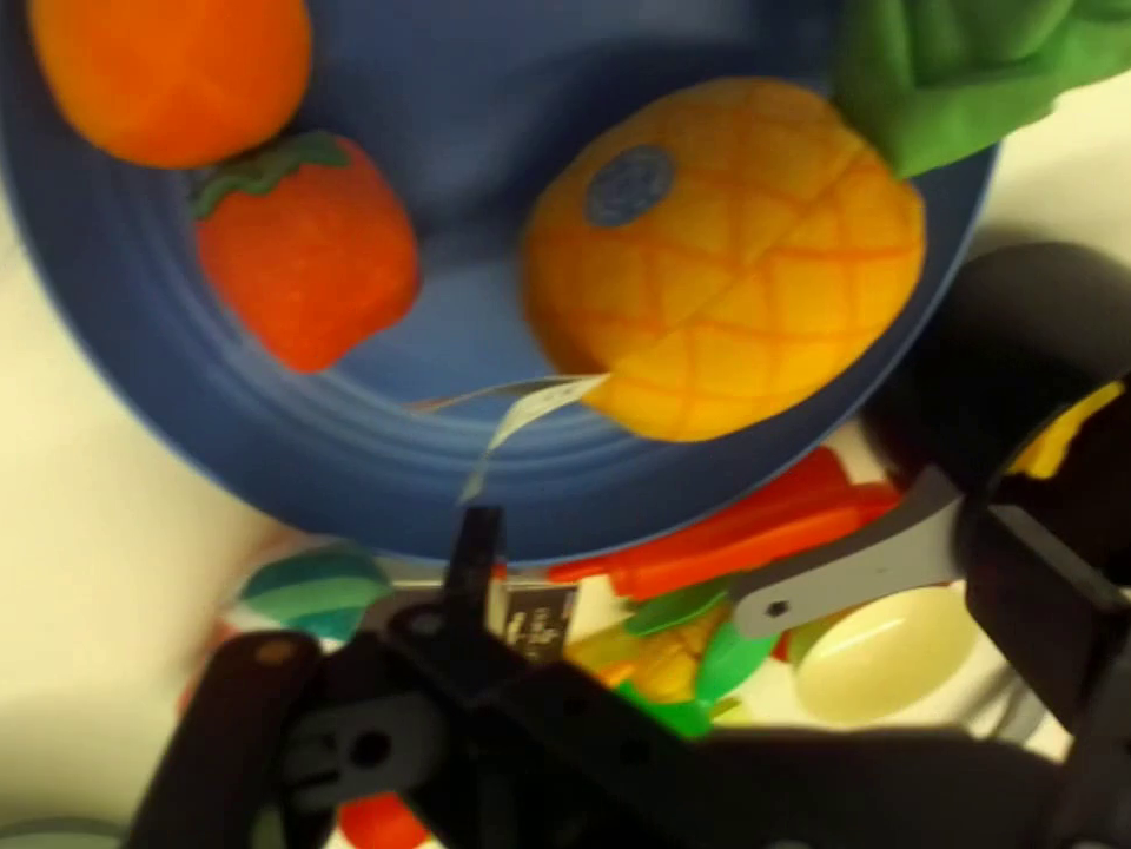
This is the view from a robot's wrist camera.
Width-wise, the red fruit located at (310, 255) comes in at 49 millimeters.
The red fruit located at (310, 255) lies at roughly 199 millimeters from the camera.
